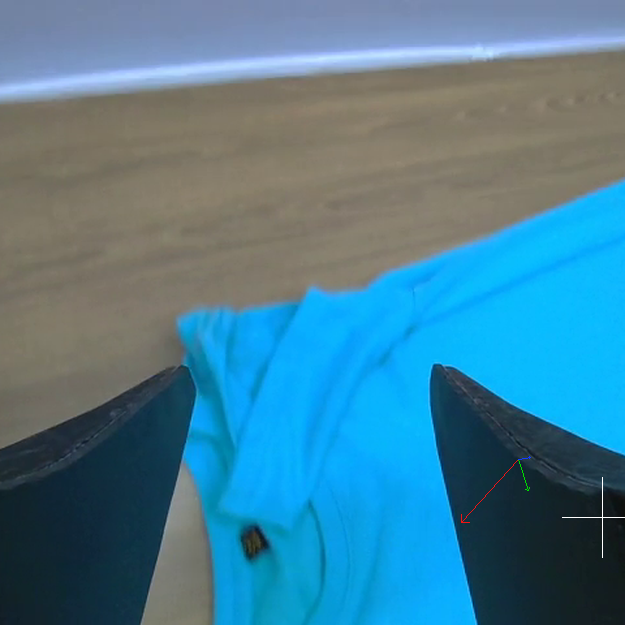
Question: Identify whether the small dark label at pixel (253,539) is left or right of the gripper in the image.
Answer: left

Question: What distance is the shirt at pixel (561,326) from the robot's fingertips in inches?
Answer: around 12.8 inches

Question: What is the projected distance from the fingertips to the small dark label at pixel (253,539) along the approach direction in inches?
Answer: around 0.4 inches

